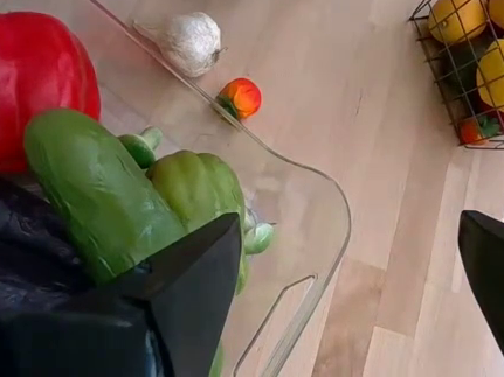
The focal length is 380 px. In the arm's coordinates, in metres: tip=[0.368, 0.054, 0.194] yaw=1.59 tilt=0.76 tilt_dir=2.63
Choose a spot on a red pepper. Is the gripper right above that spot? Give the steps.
Red pepper: at (14, 68)
Going straight down, the gripper lands at: (206, 257)
Offset right in the picture ≈ -0.118 m
Offset up in the picture ≈ 0.088 m
Picture right, in the arm's axes = (cos(yaw), sin(yaw)) = (cos(1.59), sin(1.59)) = (-0.019, 1.000)
Picture up, in the arm's axes = (-sin(yaw), cos(yaw)) = (-1.000, -0.019)
Move = offset right × picture right + offset up × picture up = -0.118 × (-0.019, 1.000) + 0.088 × (-1.000, -0.019) = (-0.086, -0.120) m
Goal = tip + move = (0.368, 0.054) + (-0.086, -0.120) = (0.282, -0.066) m
Distance to move = √((-0.086)² + (-0.120)²) = 0.148 m
Lined up (within 0.02 m)? 0.148 ≥ 0.02, so no
